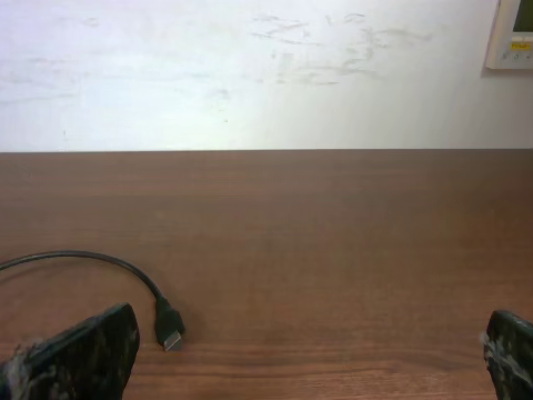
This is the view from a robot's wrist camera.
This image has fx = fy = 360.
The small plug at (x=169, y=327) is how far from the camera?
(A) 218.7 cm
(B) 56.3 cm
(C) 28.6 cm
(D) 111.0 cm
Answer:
(C)
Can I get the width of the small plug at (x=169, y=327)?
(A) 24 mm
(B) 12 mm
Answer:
(A)
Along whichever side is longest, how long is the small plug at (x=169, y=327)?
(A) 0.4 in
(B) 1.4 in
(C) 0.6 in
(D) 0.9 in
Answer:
(B)
